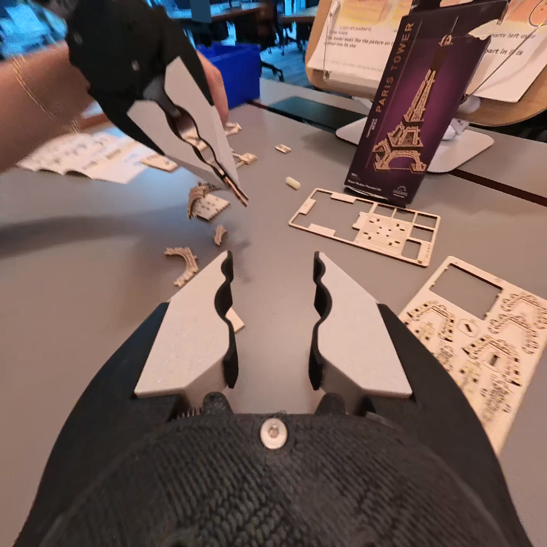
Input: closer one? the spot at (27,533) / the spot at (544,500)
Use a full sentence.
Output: In the comparison between the spot at (27,533) and the spot at (544,500), the closer to the camera is the spot at (27,533).
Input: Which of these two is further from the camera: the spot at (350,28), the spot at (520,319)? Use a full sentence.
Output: Checking the spot at (350,28) against the spot at (520,319), the farther from the camera turns out to be the spot at (350,28).
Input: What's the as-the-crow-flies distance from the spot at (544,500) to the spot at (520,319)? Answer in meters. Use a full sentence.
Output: A string stretched from the spot at (544,500) to the spot at (520,319) would measure 0.124 meters.
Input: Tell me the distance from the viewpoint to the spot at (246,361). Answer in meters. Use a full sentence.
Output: The distance from the camera to the spot at (246,361) is 0.198 meters.
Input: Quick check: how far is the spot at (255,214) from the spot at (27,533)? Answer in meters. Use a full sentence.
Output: The Euclidean distance from the spot at (255,214) to the spot at (27,533) measures 0.310 meters.
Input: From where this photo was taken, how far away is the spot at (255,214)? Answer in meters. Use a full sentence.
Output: In camera coordinates, the spot at (255,214) has a depth of 0.322 meters.
